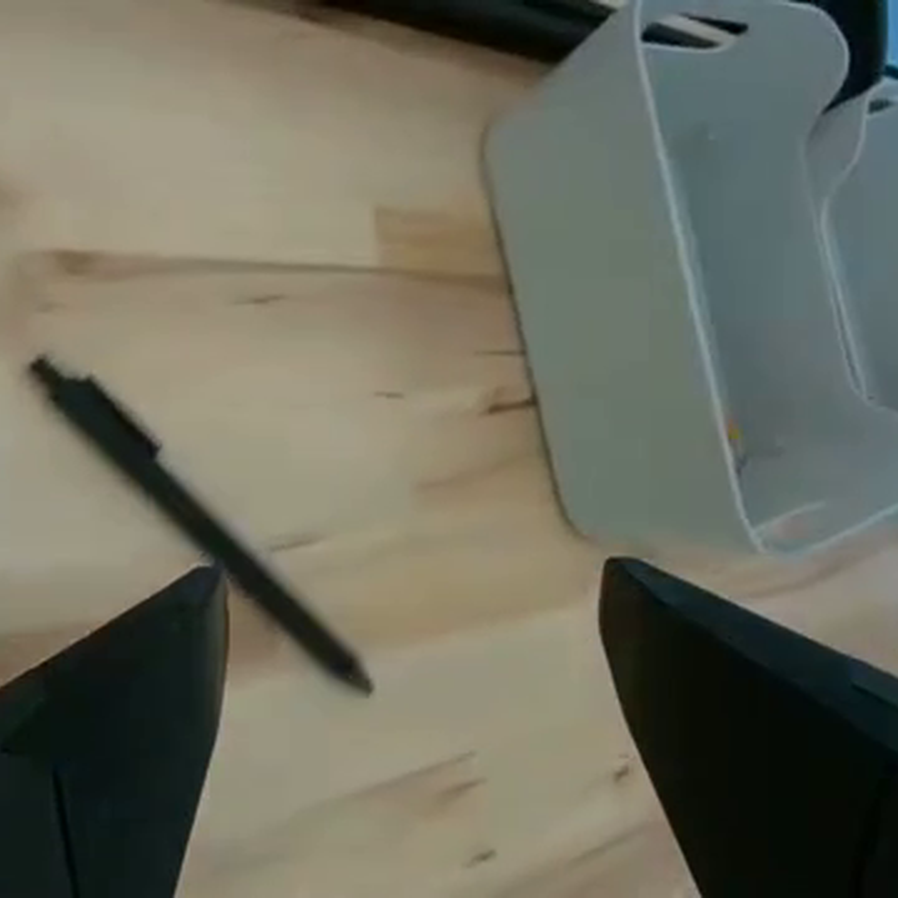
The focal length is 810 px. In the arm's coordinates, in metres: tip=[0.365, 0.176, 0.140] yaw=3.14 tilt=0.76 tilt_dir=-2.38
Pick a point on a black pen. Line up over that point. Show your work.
Black pen: at (76, 395)
Spot straight below the gripper: (90, 588)
Offset right in the picture ≈ -0.008 m
Offset up in the picture ≈ 0.052 m
Picture right, in the arm's axes = (cos(yaw), sin(yaw)) = (cos(3.14), sin(3.14)) = (-1.000, 0.002)
Picture up, in the arm's axes = (-sin(yaw), cos(yaw)) = (-0.002, -1.000)
Move = offset right · picture right + offset up · picture up = -0.008 · (-1.000, 0.002) + 0.052 · (-0.002, -1.000) = (0.008, -0.052) m
Target = tip + move = (0.365, 0.176) + (0.008, -0.052) = (0.373, 0.124) m
Length of the move = √(0.008² + (-0.052)²) = 0.053 m
Lined up to begin with (within 0.02 m)? 0.053 ≥ 0.02, so no
